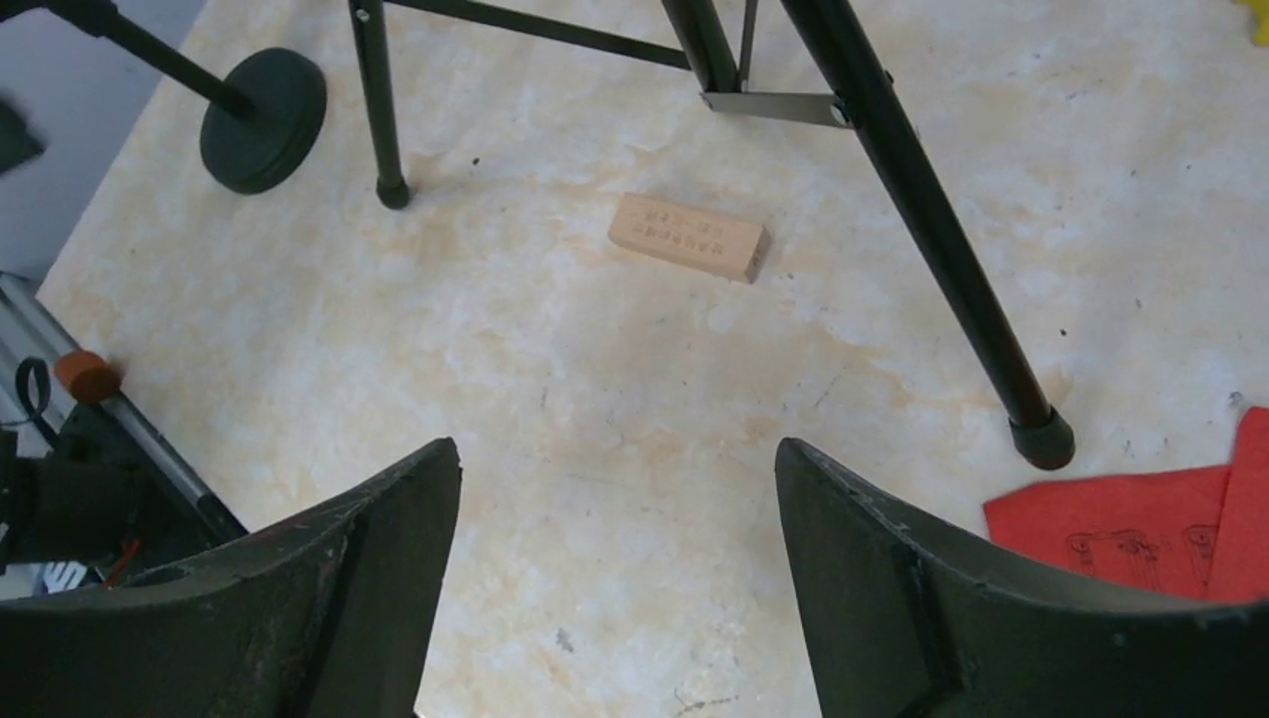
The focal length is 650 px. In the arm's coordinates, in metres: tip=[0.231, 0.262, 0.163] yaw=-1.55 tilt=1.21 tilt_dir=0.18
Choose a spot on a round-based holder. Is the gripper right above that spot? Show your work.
Round-based holder: at (253, 145)
Where the gripper would land: (753, 506)
Gap right in the picture ≈ -0.327 m
Gap up in the picture ≈ 0.254 m
Picture right, in the arm's axes = (cos(yaw), sin(yaw)) = (cos(-1.55), sin(-1.55)) = (0.021, -1.000)
Picture up, in the arm's axes = (-sin(yaw), cos(yaw)) = (1.000, 0.021)
Move = gap right * picture right + gap up * picture up = -0.327 * (0.021, -1.000) + 0.254 * (1.000, 0.021) = (0.247, 0.332) m
Target = tip + move = (0.231, 0.262) + (0.247, 0.332) = (0.478, 0.594) m
Length of the move = sqrt(0.247^2 + 0.332^2) = 0.414 m
Lined up (within 0.02 m)? 0.414 >= 0.02, so no
